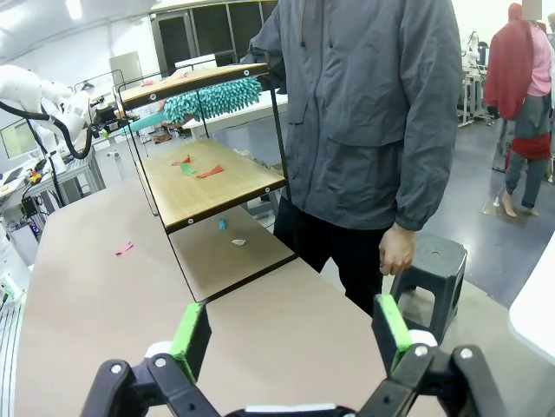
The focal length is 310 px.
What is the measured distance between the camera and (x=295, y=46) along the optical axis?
23.23 inches

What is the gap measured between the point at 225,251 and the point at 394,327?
54.3 cm

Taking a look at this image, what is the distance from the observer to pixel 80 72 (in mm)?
4593

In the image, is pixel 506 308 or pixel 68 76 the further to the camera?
pixel 68 76

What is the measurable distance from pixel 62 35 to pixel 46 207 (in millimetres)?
4263

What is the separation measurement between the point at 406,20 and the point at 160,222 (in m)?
0.711

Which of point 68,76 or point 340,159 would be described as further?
point 68,76

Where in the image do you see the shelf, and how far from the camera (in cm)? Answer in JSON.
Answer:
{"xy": [209, 195], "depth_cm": 48.2}

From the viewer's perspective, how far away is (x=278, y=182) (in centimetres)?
49.2

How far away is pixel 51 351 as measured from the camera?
425 millimetres

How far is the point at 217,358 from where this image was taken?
40.8 centimetres

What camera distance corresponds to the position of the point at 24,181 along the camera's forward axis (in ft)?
6.278

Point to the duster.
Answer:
(212,99)

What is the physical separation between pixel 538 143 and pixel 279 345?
6.699ft

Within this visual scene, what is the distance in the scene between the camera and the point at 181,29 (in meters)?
5.508

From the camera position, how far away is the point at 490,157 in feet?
8.360

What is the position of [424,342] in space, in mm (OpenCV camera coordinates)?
(52, 44, 95)

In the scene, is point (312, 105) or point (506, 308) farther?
point (506, 308)

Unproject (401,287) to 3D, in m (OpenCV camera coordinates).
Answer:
(0.502, 0.285, 1.171)
